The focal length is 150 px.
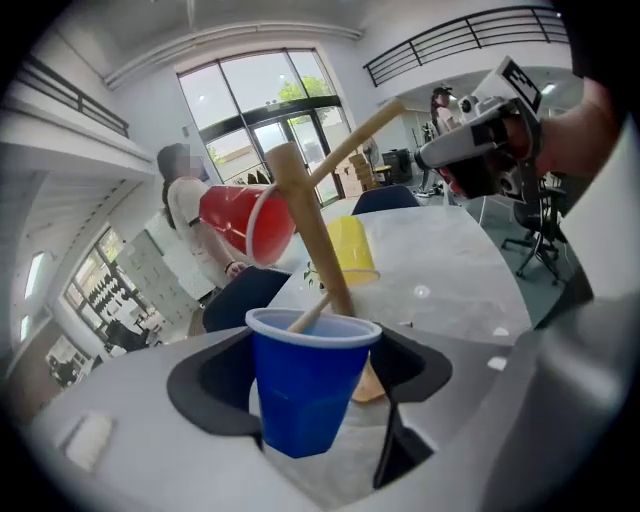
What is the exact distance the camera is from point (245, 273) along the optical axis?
54.9cm

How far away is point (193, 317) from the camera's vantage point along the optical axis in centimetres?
222.7

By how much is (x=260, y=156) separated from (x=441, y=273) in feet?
11.849

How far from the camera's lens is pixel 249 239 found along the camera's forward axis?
0.089 metres

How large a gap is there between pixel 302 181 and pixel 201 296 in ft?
10.497

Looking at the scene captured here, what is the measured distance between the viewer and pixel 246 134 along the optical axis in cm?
255.2

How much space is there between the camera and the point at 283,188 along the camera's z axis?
0.088 m

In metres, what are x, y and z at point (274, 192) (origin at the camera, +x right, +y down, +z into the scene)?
(-0.026, -0.038, 0.092)

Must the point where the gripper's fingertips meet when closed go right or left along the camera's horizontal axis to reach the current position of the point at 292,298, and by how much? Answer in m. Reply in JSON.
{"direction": "left", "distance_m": 0.079}

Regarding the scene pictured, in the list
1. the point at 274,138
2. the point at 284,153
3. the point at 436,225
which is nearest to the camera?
the point at 284,153

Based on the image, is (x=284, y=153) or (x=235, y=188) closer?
(x=284, y=153)

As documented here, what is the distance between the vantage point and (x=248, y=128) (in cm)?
251.5

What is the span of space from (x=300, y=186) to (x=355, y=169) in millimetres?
3619

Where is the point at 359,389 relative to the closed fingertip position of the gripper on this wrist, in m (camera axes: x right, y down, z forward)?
(0.066, 0.177, 0.084)

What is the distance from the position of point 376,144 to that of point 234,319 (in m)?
4.599

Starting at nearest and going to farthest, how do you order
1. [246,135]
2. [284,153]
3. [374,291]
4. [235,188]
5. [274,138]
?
[284,153] → [235,188] → [374,291] → [246,135] → [274,138]

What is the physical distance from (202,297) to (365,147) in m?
5.000

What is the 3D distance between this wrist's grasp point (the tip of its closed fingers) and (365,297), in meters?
0.287

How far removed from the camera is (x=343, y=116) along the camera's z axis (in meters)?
3.269

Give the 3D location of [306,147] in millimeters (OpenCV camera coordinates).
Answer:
(-207, -2562, 3259)

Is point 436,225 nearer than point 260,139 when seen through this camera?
Yes

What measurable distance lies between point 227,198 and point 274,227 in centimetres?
4.6

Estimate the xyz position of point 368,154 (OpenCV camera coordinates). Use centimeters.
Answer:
(136.0, -247.6, 331.8)

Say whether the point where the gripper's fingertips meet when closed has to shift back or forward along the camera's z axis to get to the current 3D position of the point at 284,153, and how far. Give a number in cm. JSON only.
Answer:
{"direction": "back", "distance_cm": 3.2}

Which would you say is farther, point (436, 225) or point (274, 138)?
point (274, 138)

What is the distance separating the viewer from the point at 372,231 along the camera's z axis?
614mm

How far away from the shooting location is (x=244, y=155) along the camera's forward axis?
2.685 metres
